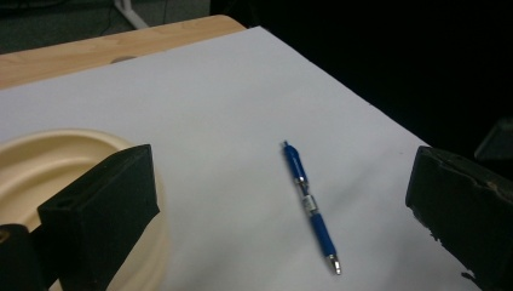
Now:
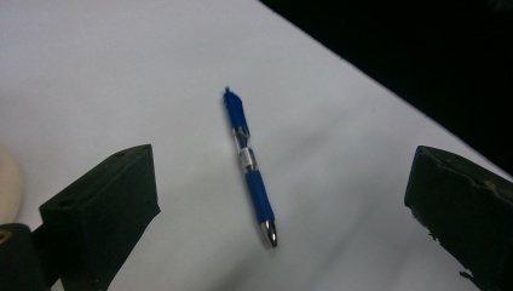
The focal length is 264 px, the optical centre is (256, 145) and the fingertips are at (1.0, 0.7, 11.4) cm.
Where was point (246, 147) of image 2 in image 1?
[308, 194]
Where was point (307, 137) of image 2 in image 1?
[352, 183]
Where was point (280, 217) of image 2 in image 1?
[340, 251]
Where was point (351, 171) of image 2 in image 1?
[389, 210]
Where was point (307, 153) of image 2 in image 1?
[354, 197]
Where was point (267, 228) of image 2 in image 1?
[332, 260]
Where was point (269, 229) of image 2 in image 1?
[334, 261]
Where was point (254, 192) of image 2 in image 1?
[318, 231]
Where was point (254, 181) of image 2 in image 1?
[317, 222]
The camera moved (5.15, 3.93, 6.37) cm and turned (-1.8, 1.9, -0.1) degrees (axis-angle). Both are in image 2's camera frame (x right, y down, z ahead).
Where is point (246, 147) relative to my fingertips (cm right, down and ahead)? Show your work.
Match in image 1: (308, 194)
Lens distortion: small
Without the rotation = (308, 194) rotated by (1.8, -1.9, 0.1) degrees = (299, 185)
Disparity in x = 299 − 246 = 53 px
Pixels from centre = 299 − 256 = 43 px
Depth = (focal length × move right − pixels from centre × move ahead) ÷ disparity = (264 × 5.15 − 43 × 6.37) ÷ 53 = (1359.6 − 273.91) ÷ 53 = 1085.69 ÷ 53 = 20.5 cm
Right of the camera = (x − centre x) × depth ÷ focal length = (246 − 256) × 20.5 ÷ 264 = -0.8 cm
Down from the camera = (y − centre y) × depth ÷ focal length = (147 − 145) × 20.5 ÷ 264 = 0.2 cm
From the fingertips = (right, down, depth) − fingertips = (-0.8, 0.2, 20.5) − (1.0, 0.7, 11.4) = (-1.8, -0.5, 9.1) cm
Would closing now pinch that exact spot? no
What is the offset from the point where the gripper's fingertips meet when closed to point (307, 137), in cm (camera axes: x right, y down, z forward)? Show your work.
Match in image 1: (352, 183)
Lens distortion: small
Without the rotation = (352, 183) rotated by (1.8, -1.9, 0.1) degrees = (342, 174)
Disparity in y = 174 − 137 = 37 px
Pixels from centre = 174 − 145 = 29 px
Depth = (focal length × move down − pixels from centre × move ahead) ÷ disparity = (264 × 3.93 − 29 × 6.37) ÷ 37 = (1037.52 − 184.73) ÷ 37 = 852.79 ÷ 37 = 23.0 cm
Right of the camera = (x − centre x) × depth ÷ focal length = (307 − 256) × 23.0 ÷ 264 = 4.4 cm
Down from the camera = (y − centre y) × depth ÷ focal length = (137 − 145) × 23.0 ÷ 264 = -0.7 cm
From the fingertips = (right, down, depth) − fingertips = (4.4, -0.7, 23.0) − (1.0, 0.7, 11.4) = (3.4, -1.4, 11.6) cm
Would closing now pinch that exact spot? no
